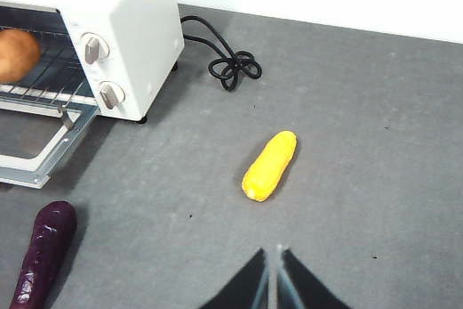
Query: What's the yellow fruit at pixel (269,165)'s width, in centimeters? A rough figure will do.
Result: 4cm
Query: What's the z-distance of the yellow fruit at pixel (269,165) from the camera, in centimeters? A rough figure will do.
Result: 55cm
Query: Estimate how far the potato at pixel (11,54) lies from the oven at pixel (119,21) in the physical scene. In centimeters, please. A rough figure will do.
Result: 17cm
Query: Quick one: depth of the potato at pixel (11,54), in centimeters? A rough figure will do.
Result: 54cm
